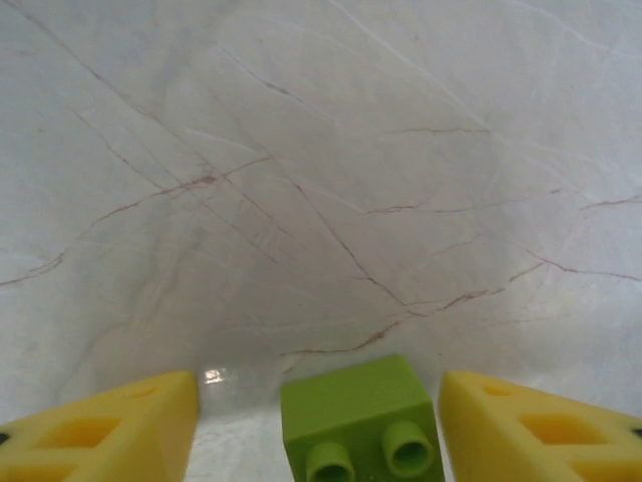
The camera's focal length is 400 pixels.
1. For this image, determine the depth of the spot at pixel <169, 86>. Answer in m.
0.078 metres
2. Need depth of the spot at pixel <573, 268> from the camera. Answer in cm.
9.8 centimetres
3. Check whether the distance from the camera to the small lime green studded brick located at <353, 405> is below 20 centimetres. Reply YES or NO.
YES
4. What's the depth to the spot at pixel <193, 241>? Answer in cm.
8.5 centimetres
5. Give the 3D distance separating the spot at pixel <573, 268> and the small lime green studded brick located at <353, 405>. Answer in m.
0.065 metres
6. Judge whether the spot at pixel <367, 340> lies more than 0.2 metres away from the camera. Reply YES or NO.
NO
